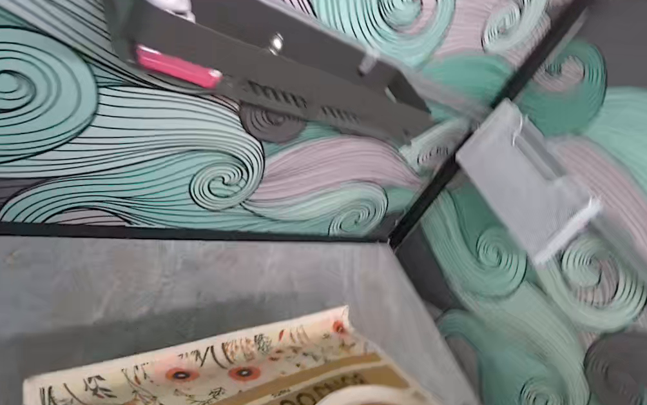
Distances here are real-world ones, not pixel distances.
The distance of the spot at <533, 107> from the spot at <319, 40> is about 19 inches.
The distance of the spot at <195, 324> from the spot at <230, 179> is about 9 inches.
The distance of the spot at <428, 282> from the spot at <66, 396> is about 31 inches.
